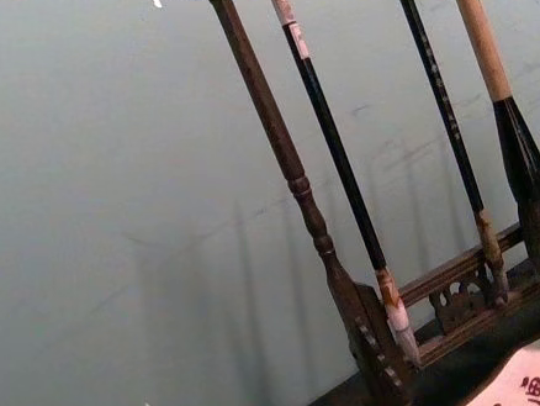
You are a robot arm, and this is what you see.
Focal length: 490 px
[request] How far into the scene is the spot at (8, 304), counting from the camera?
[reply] Approximately 335 mm.
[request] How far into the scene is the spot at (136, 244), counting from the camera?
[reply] Approximately 355 mm.
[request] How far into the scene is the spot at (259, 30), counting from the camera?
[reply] Approximately 366 mm.
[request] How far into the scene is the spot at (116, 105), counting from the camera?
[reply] Approximately 349 mm.
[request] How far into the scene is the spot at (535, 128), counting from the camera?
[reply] Approximately 472 mm.
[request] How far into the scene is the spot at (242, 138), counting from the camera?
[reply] Approximately 368 mm.
